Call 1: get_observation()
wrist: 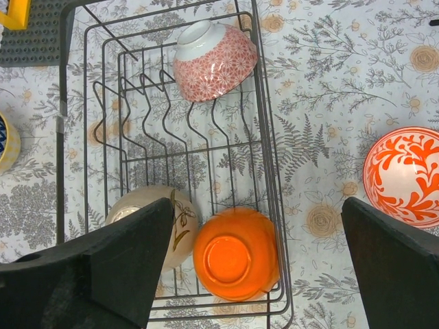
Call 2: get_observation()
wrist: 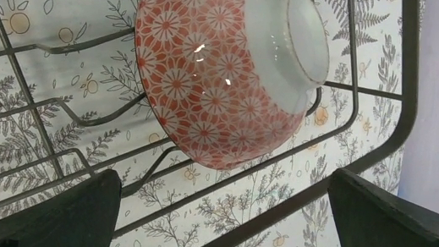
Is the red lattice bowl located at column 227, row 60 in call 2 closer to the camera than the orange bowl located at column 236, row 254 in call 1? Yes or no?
Yes
